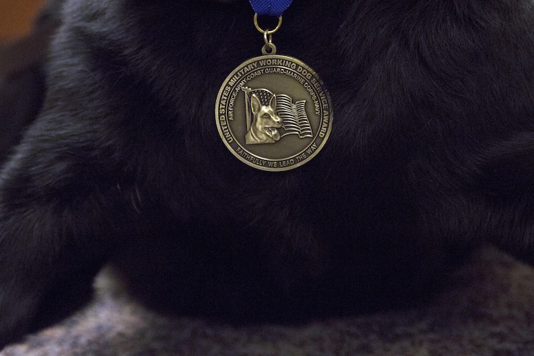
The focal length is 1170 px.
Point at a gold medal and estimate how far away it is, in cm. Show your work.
Location: (272, 110)
Edges: (256, 14), (285, 169)
Span in pixels = sqrt((285 - 256)^2 + (169 - 14)^2) = 158 px
True span ≈ 6.6 cm
Depth = focal length * true span / span in pixels = 1170 * 6.6 / 158 = 48.9 cm
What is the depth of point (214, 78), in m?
0.494
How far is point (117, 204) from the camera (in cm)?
50.9
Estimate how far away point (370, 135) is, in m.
0.483
